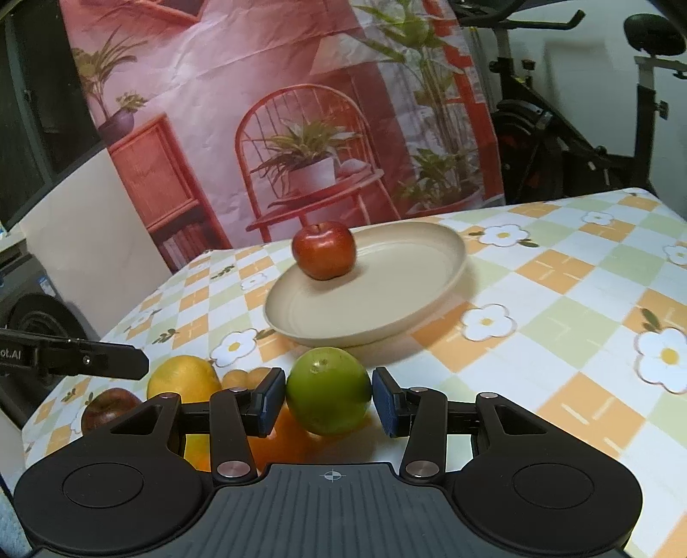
**If the green fruit at (x=327, y=384) and the red apple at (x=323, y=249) swapped places, would the green fruit at (x=327, y=384) look bigger to the camera afterward?**
No

**Moving the green fruit at (x=327, y=384) and the red apple only sideways so that one eclipses the other as seen from the camera, which gets eclipsed, the green fruit at (x=327, y=384) or the red apple?**
The red apple

